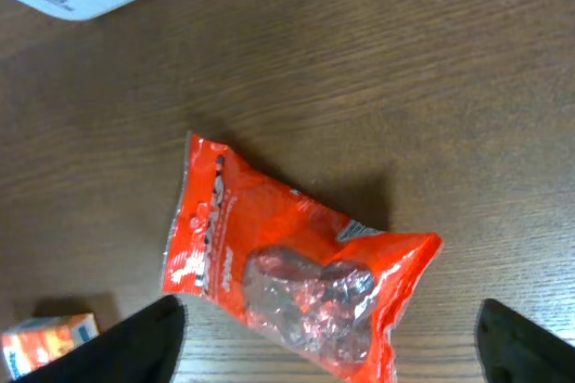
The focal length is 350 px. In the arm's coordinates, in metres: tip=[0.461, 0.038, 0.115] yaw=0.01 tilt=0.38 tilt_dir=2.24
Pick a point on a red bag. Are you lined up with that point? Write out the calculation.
Red bag: at (311, 276)
Where the gripper would land: (370, 233)
Error right in the image ~ -0.027 m
Error up in the image ~ -0.020 m
Image right, in the arm's axes = (cos(yaw), sin(yaw)) = (cos(0.01), sin(0.01)) = (1.000, 0.010)
Image up, in the arm's axes = (-sin(yaw), cos(yaw)) = (-0.010, 1.000)
Move = error right * image right + error up * image up = -0.027 * (1.000, 0.010) + (-0.020) * (-0.010, 1.000) = (-0.027, -0.020) m
New position = tip + move = (0.461, 0.038) + (-0.027, -0.020) = (0.434, 0.018) m
Length of the move = sqrt((-0.027)**2 + (-0.020)**2) = 0.034 m
Lined up (within 0.02 m)? 0.034 >= 0.02, so no
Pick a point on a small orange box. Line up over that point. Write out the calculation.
Small orange box: at (41, 339)
Where the gripper would land: (370, 233)
Error right in the image ~ -0.247 m
Error up in the image ~ -0.103 m
Image right, in the arm's axes = (cos(yaw), sin(yaw)) = (cos(0.01), sin(0.01)) = (1.000, 0.010)
Image up, in the arm's axes = (-sin(yaw), cos(yaw)) = (-0.010, 1.000)
Move = error right * image right + error up * image up = -0.247 * (1.000, 0.010) + (-0.103) * (-0.010, 1.000) = (-0.246, -0.105) m
New position = tip + move = (0.461, 0.038) + (-0.246, -0.105) = (0.215, -0.067) m
Length of the move = sqrt((-0.246)**2 + (-0.105)**2) = 0.267 m
Lined up to begin with (within 0.02 m)? 0.267 >= 0.02, so no
